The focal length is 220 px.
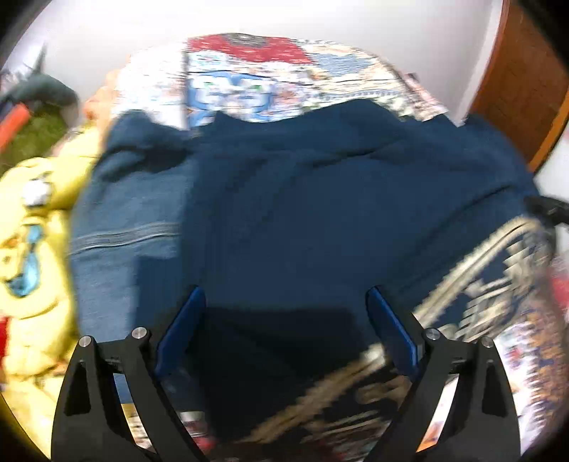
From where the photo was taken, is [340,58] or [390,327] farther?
[340,58]

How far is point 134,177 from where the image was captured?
171 millimetres

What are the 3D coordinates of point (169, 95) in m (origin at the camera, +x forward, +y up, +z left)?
(0.208, 0.168, 0.145)

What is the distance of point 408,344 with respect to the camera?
2.46 inches

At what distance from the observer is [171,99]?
0.210 m

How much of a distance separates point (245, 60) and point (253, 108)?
0.107 meters

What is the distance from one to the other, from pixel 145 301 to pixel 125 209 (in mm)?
86

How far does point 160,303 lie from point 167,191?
0.108 m

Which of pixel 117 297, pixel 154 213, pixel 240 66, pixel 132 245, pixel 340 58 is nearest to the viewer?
pixel 117 297

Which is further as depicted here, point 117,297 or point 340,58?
point 340,58

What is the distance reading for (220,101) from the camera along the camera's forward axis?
243mm

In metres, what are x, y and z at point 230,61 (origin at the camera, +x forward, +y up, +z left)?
(0.253, 0.256, 0.082)

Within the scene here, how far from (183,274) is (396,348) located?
0.136 metres

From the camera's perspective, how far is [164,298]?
12.6cm

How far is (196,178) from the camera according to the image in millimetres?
198

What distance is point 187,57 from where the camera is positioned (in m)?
0.222

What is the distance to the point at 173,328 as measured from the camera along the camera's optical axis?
0.073 m
